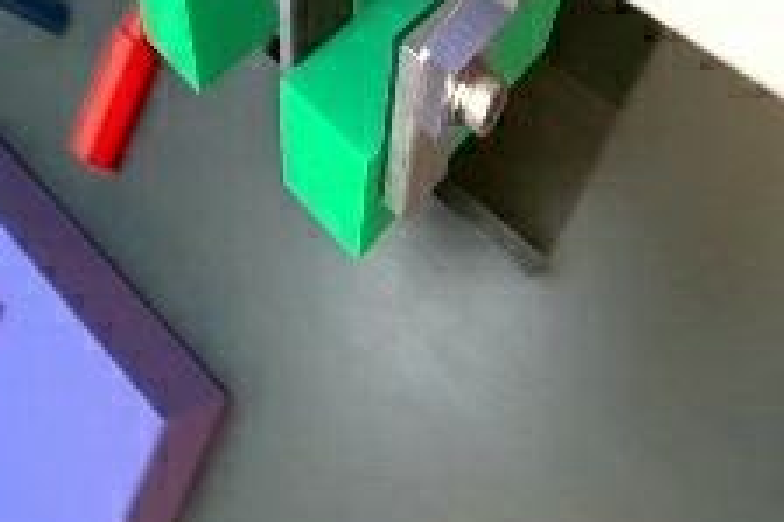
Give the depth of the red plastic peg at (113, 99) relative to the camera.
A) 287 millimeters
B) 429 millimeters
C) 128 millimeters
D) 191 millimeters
A)

